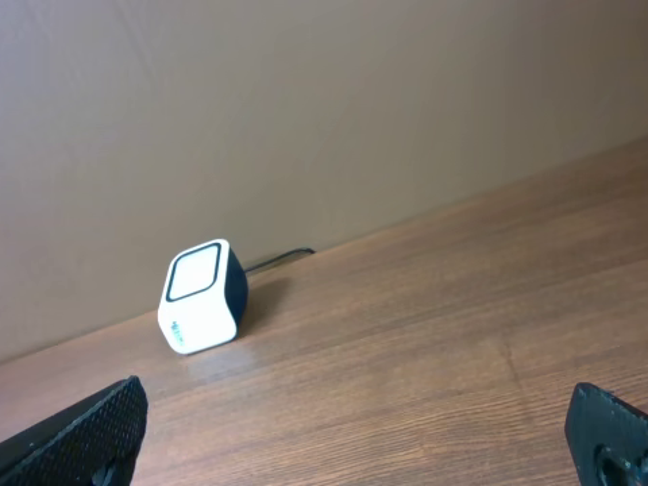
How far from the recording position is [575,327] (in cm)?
32.3

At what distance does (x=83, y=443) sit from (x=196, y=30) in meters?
0.537

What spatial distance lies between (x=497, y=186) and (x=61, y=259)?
2.119 feet

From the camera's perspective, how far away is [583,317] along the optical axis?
0.327 m

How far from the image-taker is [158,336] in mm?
615

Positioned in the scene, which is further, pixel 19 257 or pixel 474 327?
pixel 19 257

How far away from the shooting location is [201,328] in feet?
1.693

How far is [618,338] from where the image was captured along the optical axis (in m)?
0.297

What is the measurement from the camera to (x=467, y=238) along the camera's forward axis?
504mm

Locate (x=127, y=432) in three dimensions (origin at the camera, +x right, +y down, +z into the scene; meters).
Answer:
(-0.039, 0.038, 0.091)

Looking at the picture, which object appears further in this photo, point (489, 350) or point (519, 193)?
point (519, 193)

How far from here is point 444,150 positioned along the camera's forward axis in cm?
56.9

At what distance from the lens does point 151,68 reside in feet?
1.784

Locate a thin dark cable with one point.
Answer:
(282, 255)

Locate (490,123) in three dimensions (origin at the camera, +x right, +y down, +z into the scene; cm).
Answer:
(21.5, -15.4, 54.8)

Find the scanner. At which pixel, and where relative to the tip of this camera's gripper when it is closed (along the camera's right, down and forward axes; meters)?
(205, 297), offset (-0.141, 0.028, 0.418)

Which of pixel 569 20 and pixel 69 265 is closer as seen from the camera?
pixel 569 20

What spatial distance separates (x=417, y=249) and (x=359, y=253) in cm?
8.6

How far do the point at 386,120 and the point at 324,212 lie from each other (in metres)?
0.153
